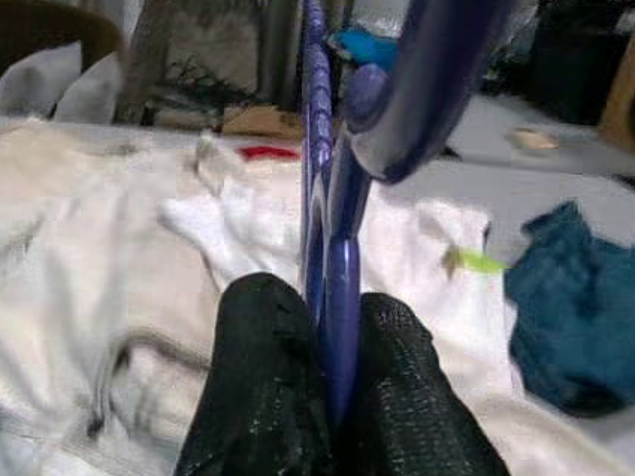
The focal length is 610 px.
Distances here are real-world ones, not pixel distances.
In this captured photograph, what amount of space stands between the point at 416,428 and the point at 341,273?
2.2 centimetres

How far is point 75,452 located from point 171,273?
10.7cm

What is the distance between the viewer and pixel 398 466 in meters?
0.060

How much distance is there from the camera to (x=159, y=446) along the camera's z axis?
25.0 cm

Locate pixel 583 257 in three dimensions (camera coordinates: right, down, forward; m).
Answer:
(0.215, 0.017, 0.509)

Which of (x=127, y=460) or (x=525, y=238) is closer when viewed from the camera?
(x=127, y=460)

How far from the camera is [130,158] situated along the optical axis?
0.470 metres

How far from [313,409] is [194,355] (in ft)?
0.706

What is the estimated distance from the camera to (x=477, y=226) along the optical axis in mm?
480

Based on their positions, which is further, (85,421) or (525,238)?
(525,238)

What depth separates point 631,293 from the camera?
44.4 cm

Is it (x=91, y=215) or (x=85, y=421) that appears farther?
(x=91, y=215)

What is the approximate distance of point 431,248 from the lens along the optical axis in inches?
14.59

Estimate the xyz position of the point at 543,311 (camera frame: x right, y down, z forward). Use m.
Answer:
(0.150, 0.050, 0.416)

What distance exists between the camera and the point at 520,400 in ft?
0.825

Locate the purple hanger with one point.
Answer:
(327, 209)

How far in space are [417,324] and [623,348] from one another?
344mm

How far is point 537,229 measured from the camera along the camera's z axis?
575mm
